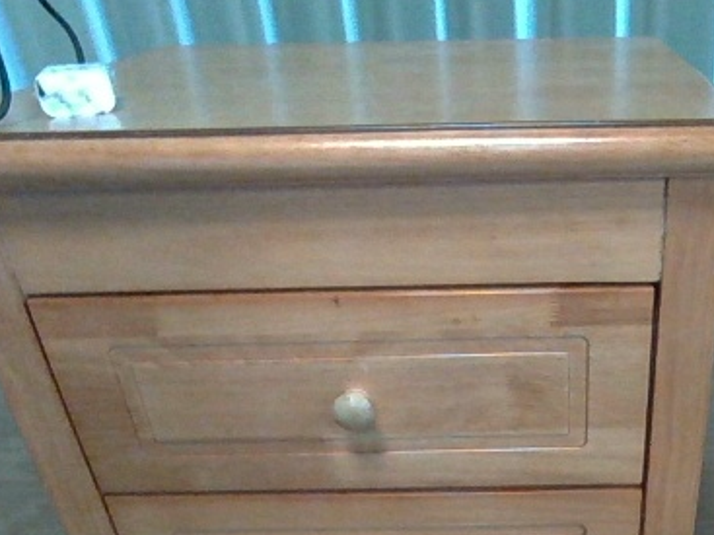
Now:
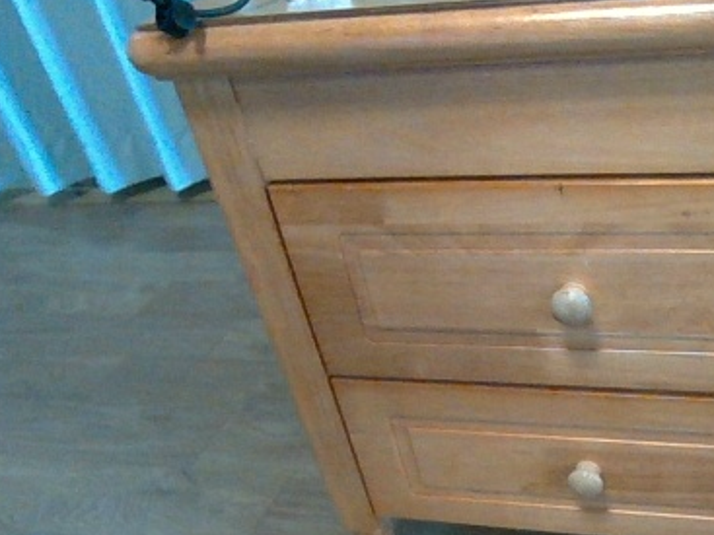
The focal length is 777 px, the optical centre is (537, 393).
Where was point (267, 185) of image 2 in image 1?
[26, 299]
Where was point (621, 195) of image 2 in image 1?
[394, 305]
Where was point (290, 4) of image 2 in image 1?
[52, 122]
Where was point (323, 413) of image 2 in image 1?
[96, 534]
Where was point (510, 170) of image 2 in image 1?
[285, 283]
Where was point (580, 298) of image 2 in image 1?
[361, 403]
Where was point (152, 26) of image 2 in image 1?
out of view
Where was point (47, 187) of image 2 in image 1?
out of view
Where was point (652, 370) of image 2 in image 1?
[438, 468]
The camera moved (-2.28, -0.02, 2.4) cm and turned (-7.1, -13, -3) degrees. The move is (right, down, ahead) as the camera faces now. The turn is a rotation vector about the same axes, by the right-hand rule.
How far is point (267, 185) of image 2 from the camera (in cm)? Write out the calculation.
In image 1: (26, 299)
Lens distortion: too large to triangulate
Estimated depth ≈ 47.9 cm
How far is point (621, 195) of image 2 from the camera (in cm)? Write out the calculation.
In image 1: (394, 305)
Lens distortion: small
Without the rotation = (394, 305) rotated by (7.1, 13, 3) degrees = (578, 204)
Disparity in x = 578 - 621 = -43 px
Pixels from centre = 578 - 537 = 41 px
Depth = (focal length × move right - pixels from centre × move ahead) / disparity = (777 × (-2.28) - 41 × 2.4) / (-43) = (-1771.56 - 98.4) / (-43) = -1869.96 / (-43) = 43.5 cm
